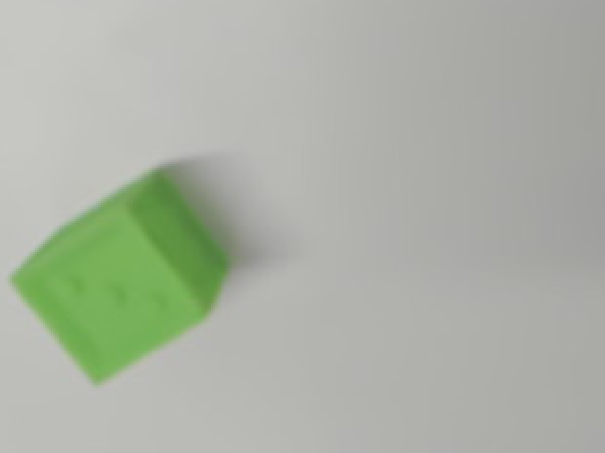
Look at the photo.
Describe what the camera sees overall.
A single block-shaped object sits toward the left on a plain, pale surface. It casts a soft shadow to its right, and the rest of the view is empty. The picture is somewhat blurry.
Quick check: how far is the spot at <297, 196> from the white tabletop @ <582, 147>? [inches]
4.7 in
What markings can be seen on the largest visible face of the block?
Three small marks in a row
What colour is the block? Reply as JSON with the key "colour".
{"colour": "green"}
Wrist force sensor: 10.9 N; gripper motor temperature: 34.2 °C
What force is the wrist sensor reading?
The wrist force sensor reads 10.9 N.
